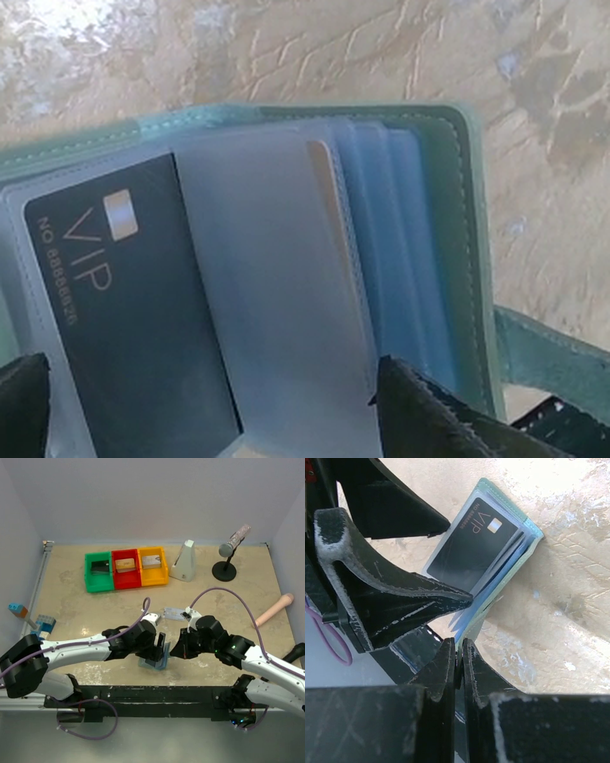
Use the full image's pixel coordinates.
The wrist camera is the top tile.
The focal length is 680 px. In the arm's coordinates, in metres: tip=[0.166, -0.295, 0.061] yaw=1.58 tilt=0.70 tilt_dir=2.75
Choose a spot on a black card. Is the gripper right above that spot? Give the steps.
Black card: at (136, 347)
Where the gripper would land: (177, 327)
Error right in the picture ≈ -0.012 m
Error up in the picture ≈ -0.003 m
Picture right, in the arm's axes = (cos(yaw), sin(yaw)) = (cos(1.58), sin(1.58)) = (-0.009, 1.000)
Picture up, in the arm's axes = (-sin(yaw), cos(yaw)) = (-1.000, -0.009)
Move = error right * picture right + error up * picture up = -0.012 * (-0.009, 1.000) + (-0.003) * (-1.000, -0.009) = (0.003, -0.012) m
Goal = tip + move = (0.166, -0.295) + (0.003, -0.012) = (0.169, -0.307) m
Distance to move = sqrt(0.003^2 + (-0.012)^2) = 0.012 m
Lined up (within 0.02 m)? 0.012 < 0.02, so yes
